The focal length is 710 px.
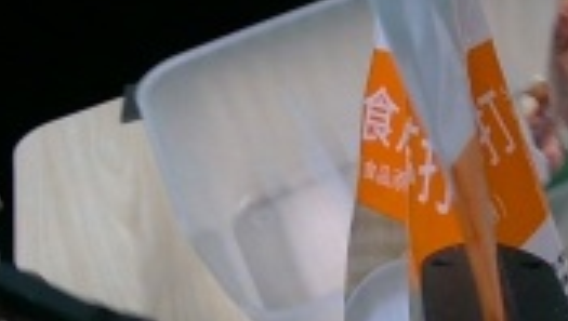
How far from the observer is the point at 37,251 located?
426 millimetres

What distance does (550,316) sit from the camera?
78mm

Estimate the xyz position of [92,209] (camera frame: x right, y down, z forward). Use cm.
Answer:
(-11.2, 3.0, 44.6)

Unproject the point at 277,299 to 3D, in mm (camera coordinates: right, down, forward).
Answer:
(-3, 69, 348)

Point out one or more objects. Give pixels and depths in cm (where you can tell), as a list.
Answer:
- bin (258, 199): 40.4 cm
- bag (436, 163)

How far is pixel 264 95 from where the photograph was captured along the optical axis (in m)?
0.377

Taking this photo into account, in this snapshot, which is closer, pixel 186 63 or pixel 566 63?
pixel 566 63

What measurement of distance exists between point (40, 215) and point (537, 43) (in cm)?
31.2

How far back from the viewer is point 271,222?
1.284ft

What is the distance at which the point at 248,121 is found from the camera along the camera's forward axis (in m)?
0.382

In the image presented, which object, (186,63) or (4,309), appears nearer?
(4,309)

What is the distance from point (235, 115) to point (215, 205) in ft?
0.163

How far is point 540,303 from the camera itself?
82 mm

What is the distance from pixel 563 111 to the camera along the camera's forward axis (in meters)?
0.324

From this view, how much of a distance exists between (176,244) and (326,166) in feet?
0.305

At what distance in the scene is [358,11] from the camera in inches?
14.57

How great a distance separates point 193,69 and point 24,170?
18.9cm
